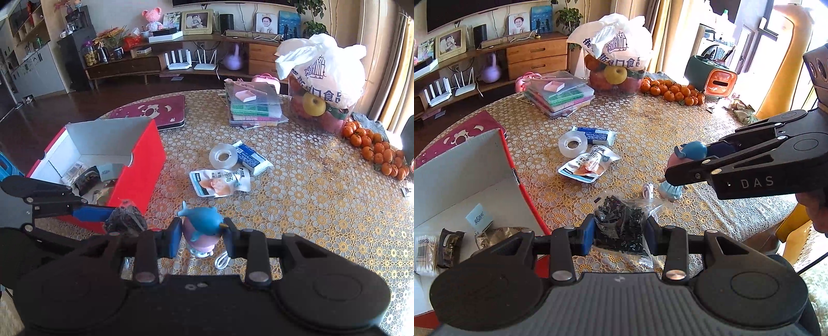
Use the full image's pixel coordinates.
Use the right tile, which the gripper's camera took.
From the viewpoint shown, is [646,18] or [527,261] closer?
[527,261]

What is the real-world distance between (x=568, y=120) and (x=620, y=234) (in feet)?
1.26

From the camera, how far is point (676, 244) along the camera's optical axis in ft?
0.28

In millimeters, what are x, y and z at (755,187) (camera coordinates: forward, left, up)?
(89, -77, -9)

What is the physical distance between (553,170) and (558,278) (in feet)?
1.03

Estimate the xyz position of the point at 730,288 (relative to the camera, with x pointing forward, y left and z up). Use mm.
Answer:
(46, -36, -37)

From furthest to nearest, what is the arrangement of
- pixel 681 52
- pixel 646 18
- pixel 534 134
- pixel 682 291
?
pixel 681 52 > pixel 646 18 > pixel 534 134 > pixel 682 291

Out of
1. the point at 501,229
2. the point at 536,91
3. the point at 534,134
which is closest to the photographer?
the point at 501,229

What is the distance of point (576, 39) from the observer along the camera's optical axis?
0.45 metres

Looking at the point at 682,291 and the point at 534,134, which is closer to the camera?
the point at 682,291

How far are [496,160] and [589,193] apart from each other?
0.17m

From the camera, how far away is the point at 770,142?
10.0 centimetres

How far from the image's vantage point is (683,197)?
1.147 feet

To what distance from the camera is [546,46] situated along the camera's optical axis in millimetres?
1208

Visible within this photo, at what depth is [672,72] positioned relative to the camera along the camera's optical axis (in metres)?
1.61

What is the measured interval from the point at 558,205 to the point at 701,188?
0.28 metres

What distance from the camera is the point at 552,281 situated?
2.15 inches

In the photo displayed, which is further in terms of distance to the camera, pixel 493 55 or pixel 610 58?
pixel 493 55

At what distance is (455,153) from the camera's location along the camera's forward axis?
0.21 m

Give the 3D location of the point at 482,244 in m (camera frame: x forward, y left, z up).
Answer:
(0.220, 0.204, -0.108)

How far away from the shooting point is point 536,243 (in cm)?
8.6

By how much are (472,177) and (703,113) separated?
2.185 ft

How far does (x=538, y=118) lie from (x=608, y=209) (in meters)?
0.40
